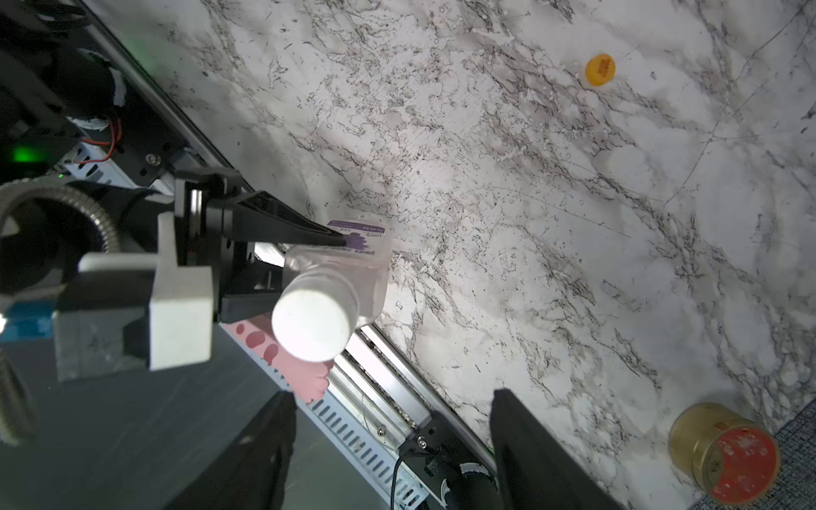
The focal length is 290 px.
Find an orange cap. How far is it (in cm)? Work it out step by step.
Position in the image: (600, 69)
Edge pixels: (585, 77), (614, 62)
Apparent size = √((614 − 585)² + (77 − 62)²) = 33 px
True size ≈ 3.6 cm
Depth = focal length × true size ÷ apparent size = 290 × 3.6 ÷ 33 = 31.6 cm
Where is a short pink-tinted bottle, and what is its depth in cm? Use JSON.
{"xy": [353, 251], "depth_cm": 20.3}
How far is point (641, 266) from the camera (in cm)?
34.9
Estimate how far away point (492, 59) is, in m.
0.321
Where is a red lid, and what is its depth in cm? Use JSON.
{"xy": [724, 450], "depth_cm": 33.4}
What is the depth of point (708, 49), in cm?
32.7
